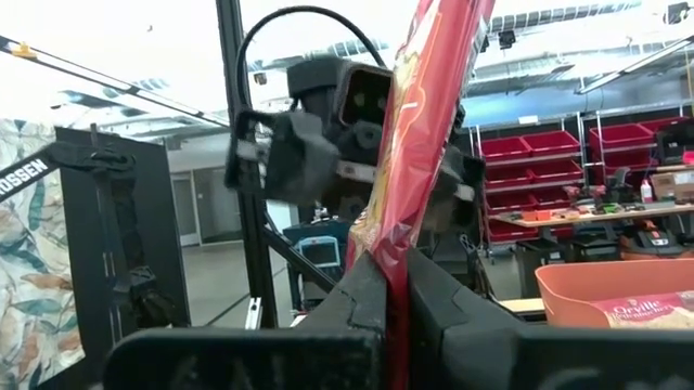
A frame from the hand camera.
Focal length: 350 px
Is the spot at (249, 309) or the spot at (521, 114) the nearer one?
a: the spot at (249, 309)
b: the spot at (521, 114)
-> a
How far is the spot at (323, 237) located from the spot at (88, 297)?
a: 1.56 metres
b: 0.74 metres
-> a
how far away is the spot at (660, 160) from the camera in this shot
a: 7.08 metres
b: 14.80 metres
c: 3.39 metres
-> c
